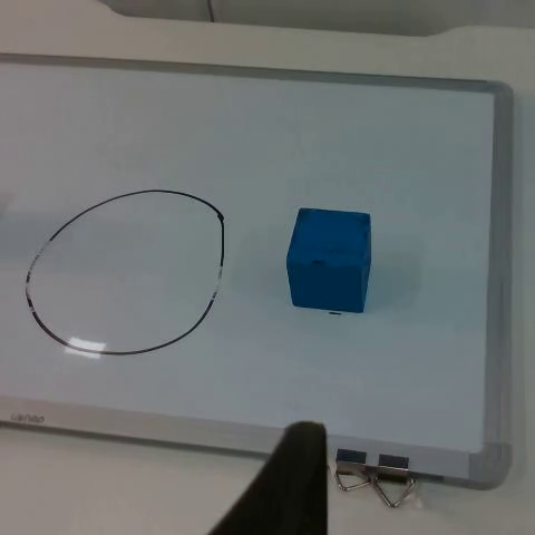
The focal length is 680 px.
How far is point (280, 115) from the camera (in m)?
0.609
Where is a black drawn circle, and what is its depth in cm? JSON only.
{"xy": [56, 337], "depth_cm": 46.3}
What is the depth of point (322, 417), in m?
0.416
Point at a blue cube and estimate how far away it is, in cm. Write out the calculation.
Position in the image: (330, 245)
Edge pixels: (324, 309), (332, 211)
Size in pixels = sqrt((332 - 324)^2 + (309 - 211)^2) = 98 px
Physical size: about 6.7 cm
Depth = focal length * physical size / size in pixels = 680 * 6.7 / 98 = 46.5 cm
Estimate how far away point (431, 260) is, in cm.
49.4
